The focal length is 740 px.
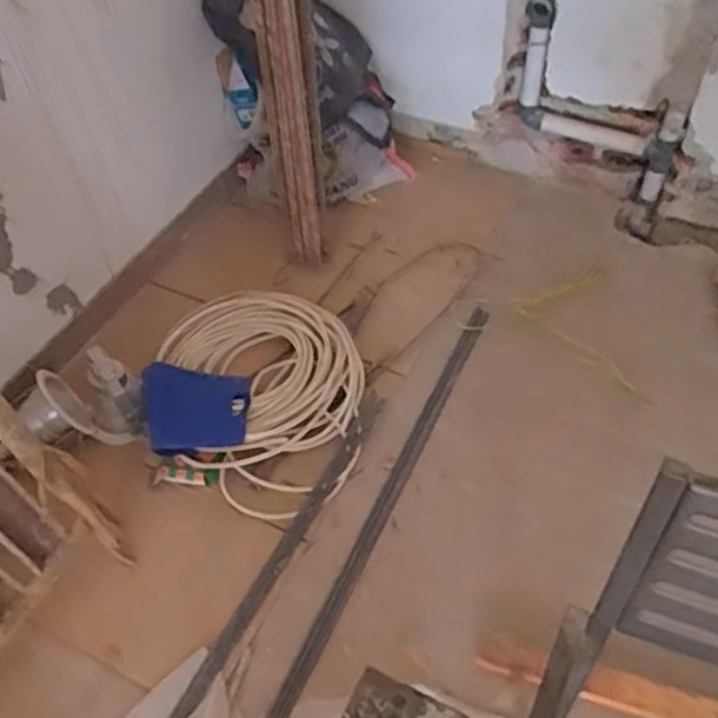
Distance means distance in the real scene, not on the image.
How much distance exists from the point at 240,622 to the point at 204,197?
1.176 m

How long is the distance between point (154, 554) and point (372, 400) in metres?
0.551

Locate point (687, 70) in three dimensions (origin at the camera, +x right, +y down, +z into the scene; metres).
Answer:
(0.795, -0.698, 1.784)

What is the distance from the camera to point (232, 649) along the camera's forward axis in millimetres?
1281

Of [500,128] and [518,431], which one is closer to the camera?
[518,431]

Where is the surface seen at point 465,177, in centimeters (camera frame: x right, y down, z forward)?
(32.0, -54.6, 221.7)

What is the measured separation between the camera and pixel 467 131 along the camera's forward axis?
2.139 metres

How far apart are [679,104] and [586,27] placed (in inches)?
11.79

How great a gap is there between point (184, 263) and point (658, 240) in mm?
1282

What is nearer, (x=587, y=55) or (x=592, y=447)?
(x=592, y=447)

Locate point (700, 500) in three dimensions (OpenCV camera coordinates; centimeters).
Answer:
(25.2, 10.5, 54.5)

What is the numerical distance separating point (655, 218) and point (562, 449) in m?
0.814

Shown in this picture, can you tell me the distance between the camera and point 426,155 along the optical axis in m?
2.231

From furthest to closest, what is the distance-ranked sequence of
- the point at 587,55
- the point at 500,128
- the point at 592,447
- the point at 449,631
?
the point at 500,128 → the point at 587,55 → the point at 592,447 → the point at 449,631

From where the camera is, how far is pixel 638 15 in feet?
5.839

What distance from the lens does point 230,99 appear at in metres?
1.941

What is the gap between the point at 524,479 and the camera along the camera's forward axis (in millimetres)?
1545

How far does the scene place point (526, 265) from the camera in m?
2.196

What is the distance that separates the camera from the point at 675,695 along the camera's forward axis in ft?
3.995

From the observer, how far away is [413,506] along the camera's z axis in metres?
1.464

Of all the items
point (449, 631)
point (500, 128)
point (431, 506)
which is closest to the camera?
point (449, 631)

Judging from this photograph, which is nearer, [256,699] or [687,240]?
[256,699]

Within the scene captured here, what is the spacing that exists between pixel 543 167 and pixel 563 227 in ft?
0.595
